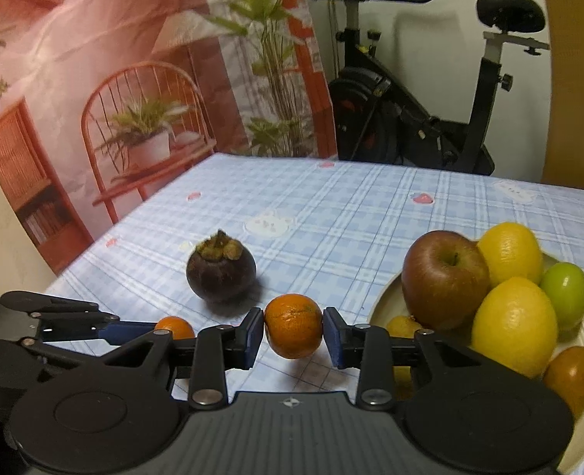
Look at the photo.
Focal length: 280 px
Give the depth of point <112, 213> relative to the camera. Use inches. Roughly 32.5 in from the viewpoint.
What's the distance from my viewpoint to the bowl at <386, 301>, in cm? That's 19.0 cm.
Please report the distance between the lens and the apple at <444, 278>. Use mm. 149 mm from the camera.
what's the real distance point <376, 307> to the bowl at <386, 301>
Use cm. That's roughly 1.2 cm.
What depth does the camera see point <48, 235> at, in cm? Close to 69.7 cm.
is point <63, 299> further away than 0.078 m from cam Yes
